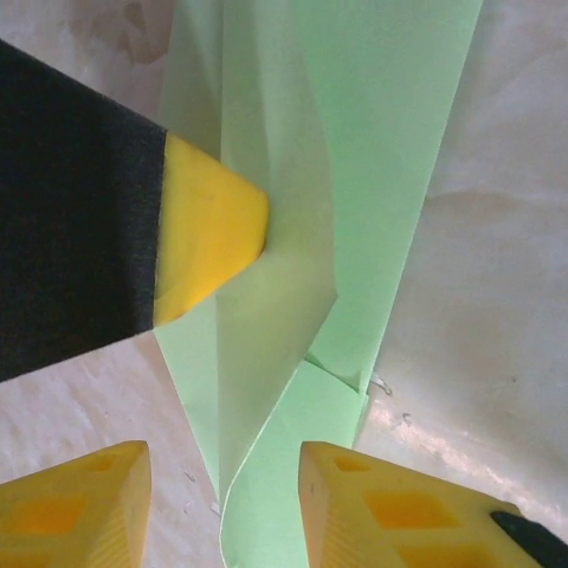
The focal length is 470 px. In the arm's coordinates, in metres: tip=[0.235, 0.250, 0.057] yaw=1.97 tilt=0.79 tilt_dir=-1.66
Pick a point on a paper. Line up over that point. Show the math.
Paper: pixel (329, 103)
Spot straight below the gripper: (338, 402)
Gap right in the picture ≈ -0.003 m
Gap up in the picture ≈ 0.080 m
Picture right, in the arm's axes = (cos(yaw), sin(yaw)) = (cos(1.97), sin(1.97)) = (-0.389, 0.921)
Picture up, in the arm's axes = (-sin(yaw), cos(yaw)) = (-0.921, -0.389)
Move = gap right × picture right + gap up × picture up = -0.003 × (-0.389, 0.921) + 0.080 × (-0.921, -0.389) = (-0.073, -0.034) m
New position = tip + move = (0.235, 0.250) + (-0.073, -0.034) = (0.162, 0.216) m
Length of the move = √((-0.073)² + (-0.034)²) = 0.081 m
Lined up to begin with (within 0.02 m)? 0.081 ≥ 0.02, so no
